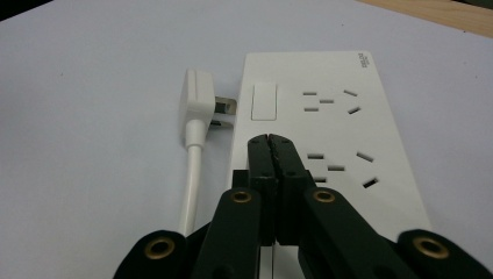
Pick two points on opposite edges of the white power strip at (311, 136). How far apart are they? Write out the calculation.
Real span ≈ 8.5 cm
Edges: (234, 127), (403, 148)
Apparent span = √((403 - 234)² + (148 - 127)²) = 170 px
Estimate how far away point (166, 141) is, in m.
0.170
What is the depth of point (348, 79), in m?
0.154
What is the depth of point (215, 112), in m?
0.160
